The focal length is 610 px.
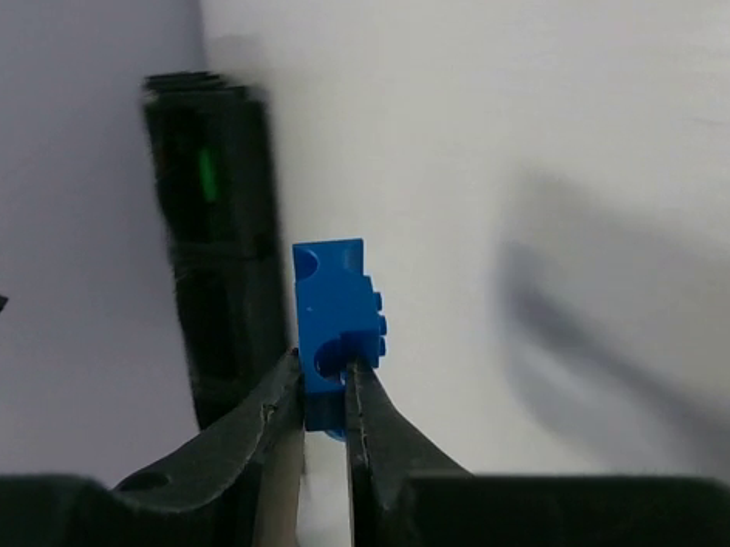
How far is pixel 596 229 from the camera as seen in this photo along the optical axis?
12.5 centimetres

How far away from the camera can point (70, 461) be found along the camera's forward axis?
89.0 cm

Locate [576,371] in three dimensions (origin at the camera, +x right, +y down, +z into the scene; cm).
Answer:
(4.8, 2.2, 13.9)

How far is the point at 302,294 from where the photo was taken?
14.6 centimetres

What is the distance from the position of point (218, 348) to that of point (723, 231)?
0.51 meters

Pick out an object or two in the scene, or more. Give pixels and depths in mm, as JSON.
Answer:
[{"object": "blue brick", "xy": [336, 328], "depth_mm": 141}]

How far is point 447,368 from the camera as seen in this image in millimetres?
206

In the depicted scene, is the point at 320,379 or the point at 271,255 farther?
the point at 271,255

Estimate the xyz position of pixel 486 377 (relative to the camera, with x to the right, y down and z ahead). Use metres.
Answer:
(0.036, 0.031, 0.180)

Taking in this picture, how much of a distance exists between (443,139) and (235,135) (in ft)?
0.90

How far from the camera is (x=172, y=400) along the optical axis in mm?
914

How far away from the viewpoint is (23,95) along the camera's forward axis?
0.71 metres

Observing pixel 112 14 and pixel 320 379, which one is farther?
pixel 112 14

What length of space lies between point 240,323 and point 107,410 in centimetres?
51.8

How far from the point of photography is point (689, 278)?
0.343 ft

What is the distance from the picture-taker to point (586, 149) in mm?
124

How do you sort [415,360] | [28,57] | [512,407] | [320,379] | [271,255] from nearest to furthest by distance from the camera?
[320,379]
[512,407]
[415,360]
[271,255]
[28,57]

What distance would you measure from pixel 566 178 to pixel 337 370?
67 millimetres
